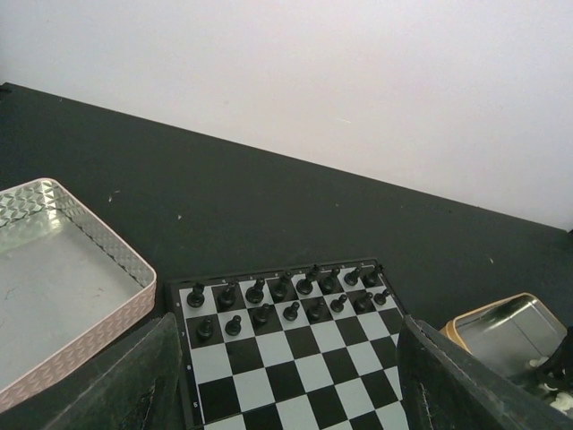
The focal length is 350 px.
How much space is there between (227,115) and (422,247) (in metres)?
0.384

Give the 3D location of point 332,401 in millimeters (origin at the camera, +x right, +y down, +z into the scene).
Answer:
(42, 173, 326)

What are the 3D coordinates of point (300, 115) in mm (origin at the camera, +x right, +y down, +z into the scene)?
(21, -171, 589)

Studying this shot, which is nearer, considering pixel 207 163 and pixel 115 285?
pixel 115 285

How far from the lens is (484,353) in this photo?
444 millimetres

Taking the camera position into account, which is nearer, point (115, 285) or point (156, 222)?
point (115, 285)

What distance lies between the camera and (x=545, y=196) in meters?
0.731

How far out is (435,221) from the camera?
62.4cm

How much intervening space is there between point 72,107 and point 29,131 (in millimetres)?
83

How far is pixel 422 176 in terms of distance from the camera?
2.259 ft

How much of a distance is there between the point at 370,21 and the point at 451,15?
11.4 cm

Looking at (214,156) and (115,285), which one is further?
(214,156)

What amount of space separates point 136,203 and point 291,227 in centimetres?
20.5

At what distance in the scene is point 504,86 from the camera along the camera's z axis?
56.0cm

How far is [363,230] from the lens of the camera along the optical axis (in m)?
0.541

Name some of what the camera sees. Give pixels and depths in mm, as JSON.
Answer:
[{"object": "silver-pink square tin", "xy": [54, 287], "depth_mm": 331}]

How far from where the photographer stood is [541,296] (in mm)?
571

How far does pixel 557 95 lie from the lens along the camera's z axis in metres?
0.573
